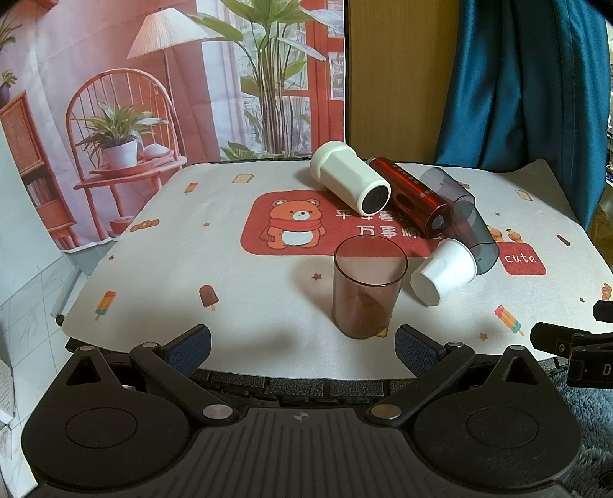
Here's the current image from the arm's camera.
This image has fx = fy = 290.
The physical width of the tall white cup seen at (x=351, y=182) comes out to 7cm.
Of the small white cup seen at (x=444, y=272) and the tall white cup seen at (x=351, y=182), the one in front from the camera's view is the small white cup.
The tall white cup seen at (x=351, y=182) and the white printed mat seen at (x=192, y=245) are 26cm apart.
